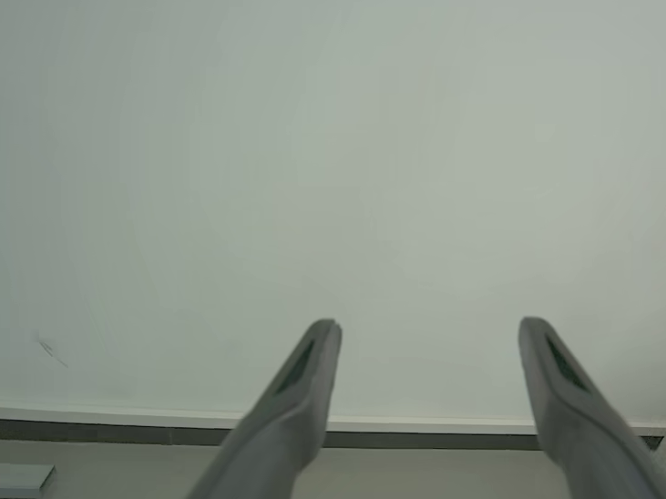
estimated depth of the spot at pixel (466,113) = 0.577 m.
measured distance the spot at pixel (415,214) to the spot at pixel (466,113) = 0.148 m.
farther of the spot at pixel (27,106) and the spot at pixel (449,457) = The spot at pixel (449,457).
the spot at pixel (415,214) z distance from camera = 0.627 m.
